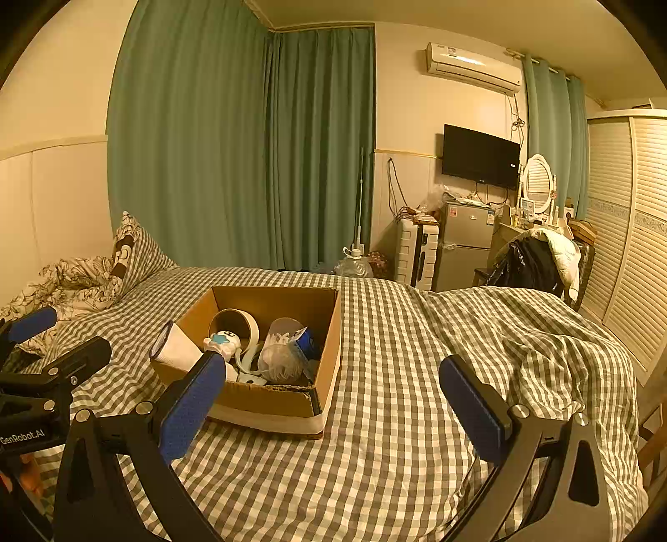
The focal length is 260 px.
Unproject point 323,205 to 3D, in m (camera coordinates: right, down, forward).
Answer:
(-0.084, -0.642, 2.156)

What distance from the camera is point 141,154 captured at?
756 mm

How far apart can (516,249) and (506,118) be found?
1.512m

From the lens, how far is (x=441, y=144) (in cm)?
176.0

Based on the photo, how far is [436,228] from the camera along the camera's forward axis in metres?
1.611

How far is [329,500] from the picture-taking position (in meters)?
0.190

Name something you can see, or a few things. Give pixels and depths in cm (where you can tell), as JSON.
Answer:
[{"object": "checked bedsheet", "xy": [396, 459], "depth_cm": 23.6}, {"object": "blue star", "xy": [223, 340], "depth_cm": 34.7}, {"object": "water jug", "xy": [354, 265]}, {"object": "small fridge", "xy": [467, 246], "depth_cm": 165.7}]

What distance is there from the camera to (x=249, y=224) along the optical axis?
1.872 m

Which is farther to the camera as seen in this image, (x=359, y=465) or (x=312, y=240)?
(x=312, y=240)

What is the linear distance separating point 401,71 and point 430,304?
212.4 cm

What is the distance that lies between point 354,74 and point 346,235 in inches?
58.19

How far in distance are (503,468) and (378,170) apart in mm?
2156

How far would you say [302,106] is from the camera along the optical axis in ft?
6.086

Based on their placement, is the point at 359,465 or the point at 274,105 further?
the point at 274,105

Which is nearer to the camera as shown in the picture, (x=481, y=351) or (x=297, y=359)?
(x=297, y=359)

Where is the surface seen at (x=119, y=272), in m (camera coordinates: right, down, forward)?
(-0.527, -0.018, 0.473)

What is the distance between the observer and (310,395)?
0.732 feet

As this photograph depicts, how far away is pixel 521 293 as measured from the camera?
0.544 metres
